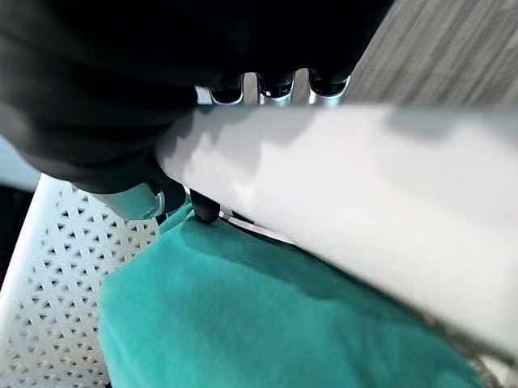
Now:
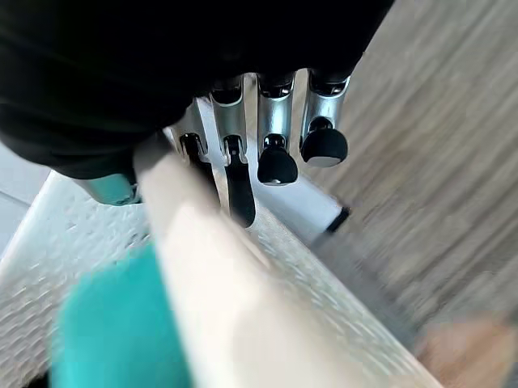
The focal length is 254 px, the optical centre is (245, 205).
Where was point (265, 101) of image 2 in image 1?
on the gripper
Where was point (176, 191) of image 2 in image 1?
moved
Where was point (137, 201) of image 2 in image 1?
on the gripper
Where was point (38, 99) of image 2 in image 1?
on the gripper
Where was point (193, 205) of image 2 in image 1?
moved
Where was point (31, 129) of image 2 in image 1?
on the gripper
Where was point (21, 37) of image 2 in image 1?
on the gripper
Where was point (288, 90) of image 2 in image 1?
on the gripper
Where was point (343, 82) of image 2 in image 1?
on the gripper
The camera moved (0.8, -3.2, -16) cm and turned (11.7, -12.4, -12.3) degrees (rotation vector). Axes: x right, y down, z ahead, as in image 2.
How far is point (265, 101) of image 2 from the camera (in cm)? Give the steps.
Same point in image 1: it moves with the camera, so can't triangulate
Depth by eye ≈ 12.9 cm
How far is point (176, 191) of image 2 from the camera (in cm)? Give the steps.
Same point in image 1: it moved, so can't triangulate
Depth by eye ≈ 7.9 cm
